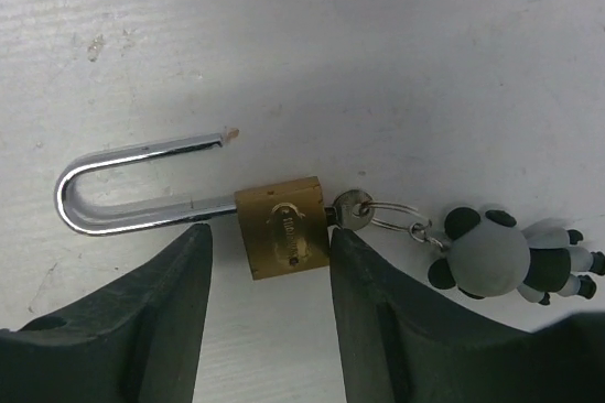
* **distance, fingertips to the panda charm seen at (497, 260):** 75 millimetres
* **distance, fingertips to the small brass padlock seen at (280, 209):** 9 millimetres
